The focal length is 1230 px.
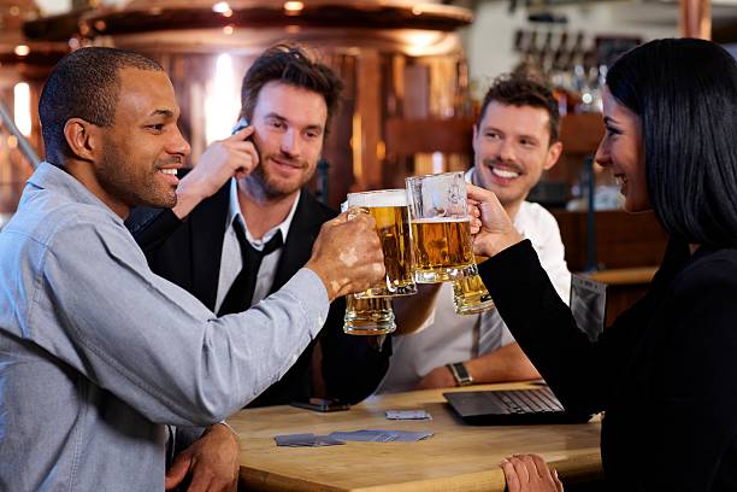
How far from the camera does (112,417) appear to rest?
1.65m

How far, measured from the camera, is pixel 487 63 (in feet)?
28.8

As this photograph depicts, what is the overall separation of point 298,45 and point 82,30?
8.92 feet

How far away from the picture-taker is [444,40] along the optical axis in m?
5.24

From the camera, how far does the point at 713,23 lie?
959 cm

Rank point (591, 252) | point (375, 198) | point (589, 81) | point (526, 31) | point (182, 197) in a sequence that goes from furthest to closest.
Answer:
1. point (526, 31)
2. point (589, 81)
3. point (591, 252)
4. point (182, 197)
5. point (375, 198)

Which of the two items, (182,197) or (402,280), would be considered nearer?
(402,280)

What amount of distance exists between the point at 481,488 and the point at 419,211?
43 cm

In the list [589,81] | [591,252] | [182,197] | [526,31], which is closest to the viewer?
[182,197]

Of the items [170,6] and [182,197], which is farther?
[170,6]

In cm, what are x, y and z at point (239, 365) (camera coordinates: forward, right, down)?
(162, -17, 16)

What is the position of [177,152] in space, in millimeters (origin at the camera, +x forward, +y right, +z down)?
(1834, -284, -139)

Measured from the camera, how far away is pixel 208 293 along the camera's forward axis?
2688mm

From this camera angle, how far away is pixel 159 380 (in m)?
1.58

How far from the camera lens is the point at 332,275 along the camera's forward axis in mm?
1791

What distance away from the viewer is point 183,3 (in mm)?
4828

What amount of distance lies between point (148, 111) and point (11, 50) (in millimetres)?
4201

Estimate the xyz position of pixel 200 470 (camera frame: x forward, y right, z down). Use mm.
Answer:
(1878, -256, 343)

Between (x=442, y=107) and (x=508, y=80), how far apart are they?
203cm

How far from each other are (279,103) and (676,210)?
1308 mm

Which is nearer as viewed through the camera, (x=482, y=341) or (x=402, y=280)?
(x=402, y=280)

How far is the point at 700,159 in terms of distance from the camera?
5.53 feet

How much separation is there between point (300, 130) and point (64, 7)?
494cm
